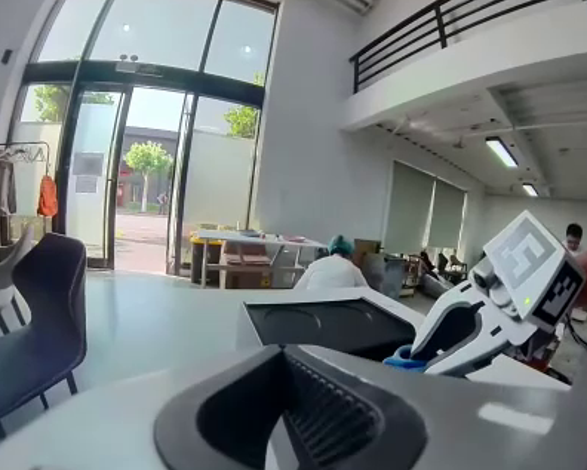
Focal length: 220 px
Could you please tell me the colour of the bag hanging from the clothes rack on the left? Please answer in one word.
Orange
How far is point (227, 254) from where the picture was taken, in centimetres? Use a full sentence.
Relative to the camera, point (227, 254) sits at a depth of 242 cm.
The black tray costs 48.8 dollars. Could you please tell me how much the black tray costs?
The black tray costs 48.8 dollars.
Compared with point (116, 107), is point (353, 163) closer to the camera?
no
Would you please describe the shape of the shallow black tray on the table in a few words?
Roughly rectangular
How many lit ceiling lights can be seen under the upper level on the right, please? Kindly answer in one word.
Two
How far does the camera sit from the container at (328, 323), in centimetres? Use a full sentence.
The picture puts the container at (328, 323) at a depth of 32 cm.
Tell me if point (478, 346) is nearer to the camera than 7 cm.
no
